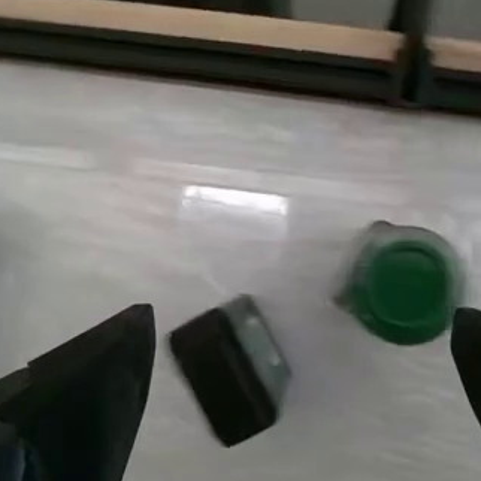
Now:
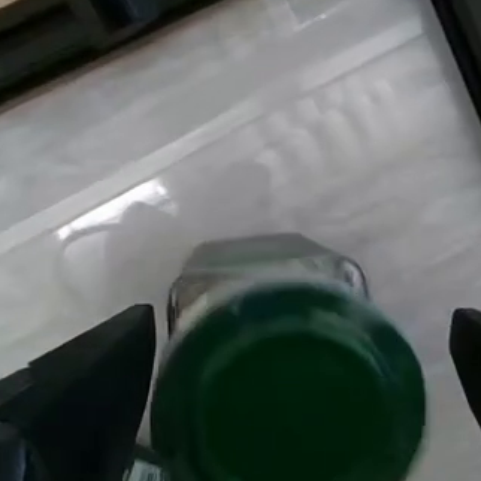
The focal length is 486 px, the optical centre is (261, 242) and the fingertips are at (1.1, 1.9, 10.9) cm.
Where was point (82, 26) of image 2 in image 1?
[388, 87]
